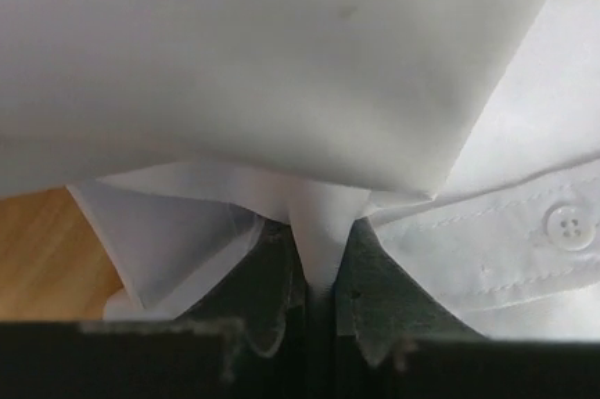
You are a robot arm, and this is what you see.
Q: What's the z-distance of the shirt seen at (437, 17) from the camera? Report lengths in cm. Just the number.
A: 13.7
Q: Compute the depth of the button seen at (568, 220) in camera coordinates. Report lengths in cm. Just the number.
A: 15.3
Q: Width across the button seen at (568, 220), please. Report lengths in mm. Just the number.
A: 13
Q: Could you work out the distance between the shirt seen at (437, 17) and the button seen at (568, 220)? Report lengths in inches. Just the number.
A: 2.5
